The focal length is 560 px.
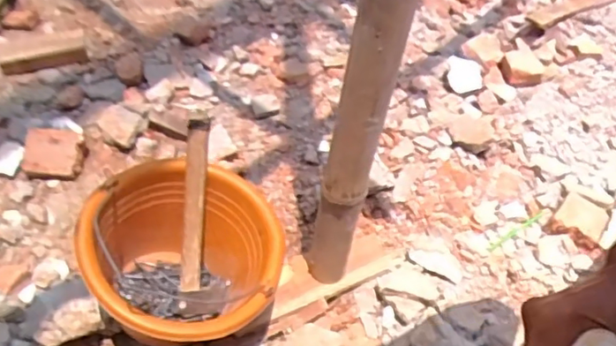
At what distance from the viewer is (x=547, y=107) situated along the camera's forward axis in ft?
4.040

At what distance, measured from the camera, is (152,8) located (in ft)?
4.455

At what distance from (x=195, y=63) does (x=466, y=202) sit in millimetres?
651

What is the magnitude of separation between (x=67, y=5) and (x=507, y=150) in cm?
104.3

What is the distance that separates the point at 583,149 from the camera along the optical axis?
113.9 cm

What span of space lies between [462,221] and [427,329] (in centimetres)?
24.1

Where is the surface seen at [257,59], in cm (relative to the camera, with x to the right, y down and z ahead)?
(-11.3, -25.3, 124.5)

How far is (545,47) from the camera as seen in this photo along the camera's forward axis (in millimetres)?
1380

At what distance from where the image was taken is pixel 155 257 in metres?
0.830

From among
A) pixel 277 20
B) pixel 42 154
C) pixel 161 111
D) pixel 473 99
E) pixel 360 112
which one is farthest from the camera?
pixel 277 20

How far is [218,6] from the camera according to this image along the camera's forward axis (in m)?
1.388

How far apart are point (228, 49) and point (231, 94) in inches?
5.99

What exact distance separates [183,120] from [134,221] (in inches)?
14.67

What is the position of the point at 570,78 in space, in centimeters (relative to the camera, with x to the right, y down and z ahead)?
(61.9, -22.1, 131.3)

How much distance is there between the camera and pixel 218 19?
1339mm

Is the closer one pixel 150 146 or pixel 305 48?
pixel 150 146

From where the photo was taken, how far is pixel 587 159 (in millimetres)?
1119

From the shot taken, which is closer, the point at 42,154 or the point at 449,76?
the point at 42,154

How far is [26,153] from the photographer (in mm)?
979

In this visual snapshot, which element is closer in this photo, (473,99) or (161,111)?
(161,111)

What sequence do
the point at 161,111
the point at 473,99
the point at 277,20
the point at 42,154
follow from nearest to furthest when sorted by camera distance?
1. the point at 42,154
2. the point at 161,111
3. the point at 473,99
4. the point at 277,20

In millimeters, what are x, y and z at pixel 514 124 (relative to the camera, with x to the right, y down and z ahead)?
(441, -105, 1194)

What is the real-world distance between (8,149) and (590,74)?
1.280 meters
